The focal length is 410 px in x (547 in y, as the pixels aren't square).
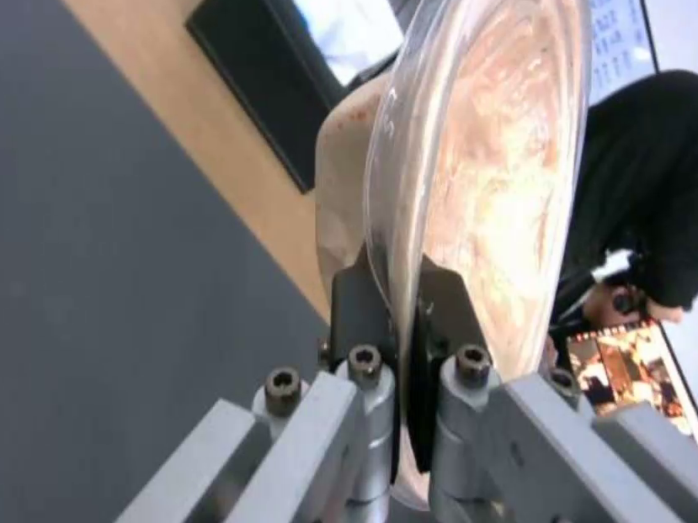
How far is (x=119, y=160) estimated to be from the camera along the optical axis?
31.5 centimetres

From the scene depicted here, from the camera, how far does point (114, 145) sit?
0.316 metres

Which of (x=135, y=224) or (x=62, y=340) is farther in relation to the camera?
(x=135, y=224)

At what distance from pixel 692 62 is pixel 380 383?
3.225m

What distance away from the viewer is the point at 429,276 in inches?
5.09

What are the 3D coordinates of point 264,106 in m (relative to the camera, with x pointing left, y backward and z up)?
(0.094, -0.456, 0.129)

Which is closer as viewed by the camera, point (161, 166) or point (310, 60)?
point (161, 166)

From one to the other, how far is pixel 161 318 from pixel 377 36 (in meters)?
0.344

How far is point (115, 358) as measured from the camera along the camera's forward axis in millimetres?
268

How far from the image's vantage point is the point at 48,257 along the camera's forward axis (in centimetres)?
25.2

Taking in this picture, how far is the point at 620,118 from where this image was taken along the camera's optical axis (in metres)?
1.072

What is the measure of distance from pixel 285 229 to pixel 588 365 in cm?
167.5

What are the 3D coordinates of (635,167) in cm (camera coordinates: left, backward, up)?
(-74.0, -104.5, 18.2)

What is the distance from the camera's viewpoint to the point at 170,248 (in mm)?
330

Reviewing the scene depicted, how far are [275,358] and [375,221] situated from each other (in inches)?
11.22

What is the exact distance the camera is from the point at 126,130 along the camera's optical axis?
1.079 feet

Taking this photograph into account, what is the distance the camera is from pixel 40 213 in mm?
256

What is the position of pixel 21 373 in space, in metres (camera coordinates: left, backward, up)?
(0.180, -0.223, -0.046)

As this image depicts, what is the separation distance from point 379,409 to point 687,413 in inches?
71.62

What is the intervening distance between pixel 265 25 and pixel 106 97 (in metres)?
0.163

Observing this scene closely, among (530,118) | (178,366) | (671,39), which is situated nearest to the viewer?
(530,118)

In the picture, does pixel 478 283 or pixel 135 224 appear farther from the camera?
pixel 135 224

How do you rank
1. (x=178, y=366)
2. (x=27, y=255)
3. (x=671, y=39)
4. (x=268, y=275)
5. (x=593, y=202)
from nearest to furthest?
(x=27, y=255), (x=178, y=366), (x=268, y=275), (x=593, y=202), (x=671, y=39)
